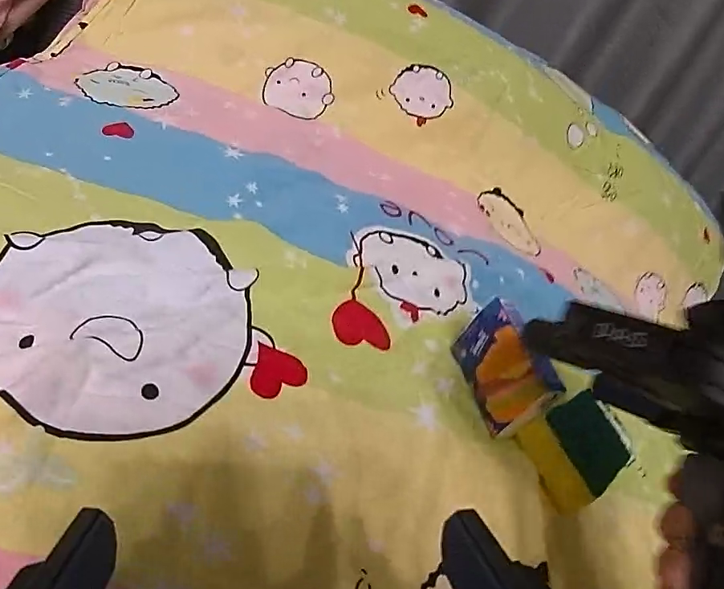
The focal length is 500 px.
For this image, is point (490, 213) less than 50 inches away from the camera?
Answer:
yes
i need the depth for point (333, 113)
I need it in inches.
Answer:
20.4 inches
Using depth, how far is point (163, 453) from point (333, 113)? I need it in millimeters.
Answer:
431 millimeters
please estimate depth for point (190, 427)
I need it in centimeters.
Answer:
19.9 centimeters
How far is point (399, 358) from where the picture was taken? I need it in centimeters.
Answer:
29.5 centimeters
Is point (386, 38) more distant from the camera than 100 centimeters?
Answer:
no
